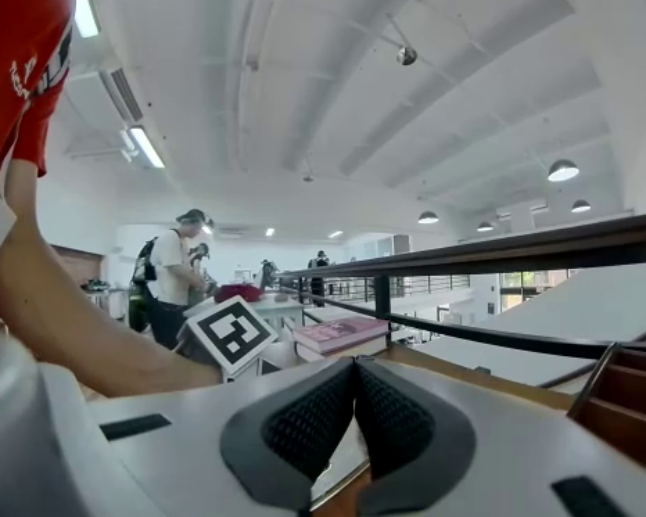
the spot at pixel column 539, row 197 depth value	3.85 m
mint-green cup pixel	Not in this picture
3D dist the spot at pixel column 391, row 89 to the railing at column 538, row 265	3.52 m
